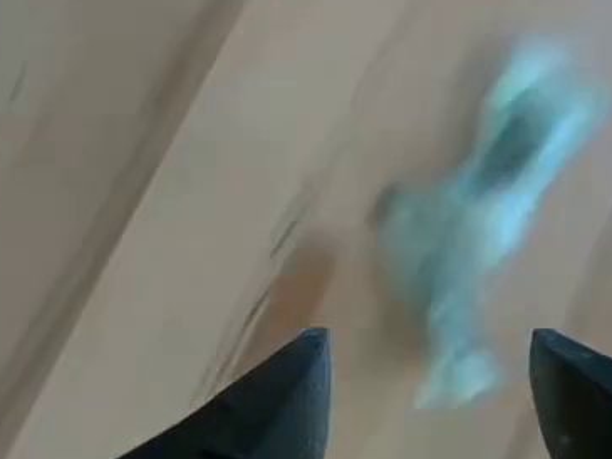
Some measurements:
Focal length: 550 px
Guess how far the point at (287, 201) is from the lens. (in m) 0.155 meters
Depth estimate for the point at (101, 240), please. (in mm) 157 millimeters
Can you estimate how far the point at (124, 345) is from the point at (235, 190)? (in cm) 5.2 centimeters
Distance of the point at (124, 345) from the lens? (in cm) 15.5 centimeters
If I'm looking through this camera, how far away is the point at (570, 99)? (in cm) 14.9 centimeters
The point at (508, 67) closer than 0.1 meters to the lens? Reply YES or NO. NO
